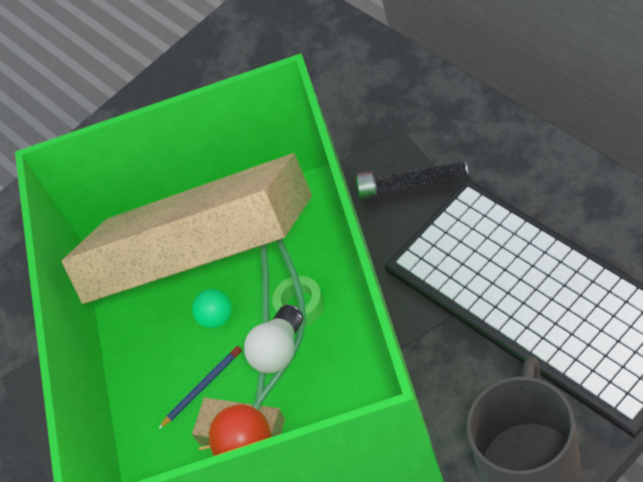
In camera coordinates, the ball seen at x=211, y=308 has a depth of 4.1 ft.
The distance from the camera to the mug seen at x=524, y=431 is 3.7 ft.
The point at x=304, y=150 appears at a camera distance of 4.4 ft.
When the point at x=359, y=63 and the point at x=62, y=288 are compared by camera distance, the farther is the point at x=359, y=63.
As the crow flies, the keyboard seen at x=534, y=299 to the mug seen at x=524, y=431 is 0.4 ft.
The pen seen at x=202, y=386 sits 4.0 ft from the camera.
